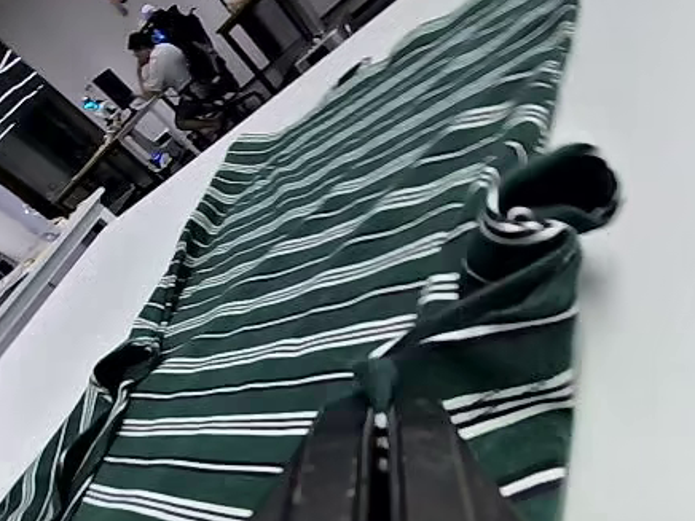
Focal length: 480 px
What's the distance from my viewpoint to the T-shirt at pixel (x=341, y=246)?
27.5 cm
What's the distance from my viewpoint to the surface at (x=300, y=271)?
29.2 cm
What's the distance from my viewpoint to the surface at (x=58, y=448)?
32.9 cm
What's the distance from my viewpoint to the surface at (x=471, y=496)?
5.9 cm
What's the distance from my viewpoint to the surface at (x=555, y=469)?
11.1 cm
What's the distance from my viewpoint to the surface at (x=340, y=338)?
21.4 cm
